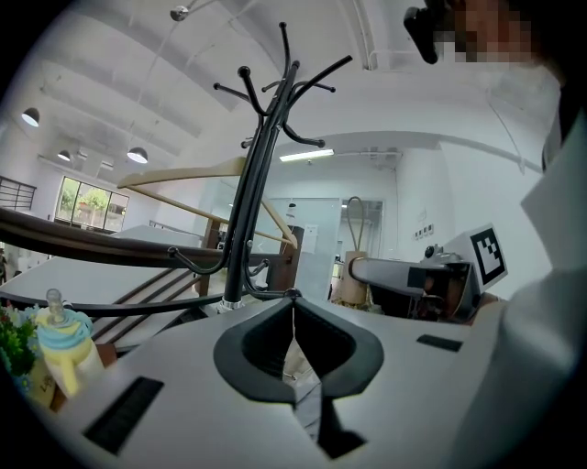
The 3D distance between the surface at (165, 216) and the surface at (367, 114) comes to 16.7 ft.
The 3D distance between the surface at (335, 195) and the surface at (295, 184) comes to 3.4 ft.
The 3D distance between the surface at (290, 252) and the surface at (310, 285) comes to 7.0 ft.
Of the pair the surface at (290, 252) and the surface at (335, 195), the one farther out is the surface at (335, 195).
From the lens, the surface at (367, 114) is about 3.3 ft away.
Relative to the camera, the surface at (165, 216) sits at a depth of 10.7 ft.
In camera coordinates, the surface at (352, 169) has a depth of 9.2 ft.
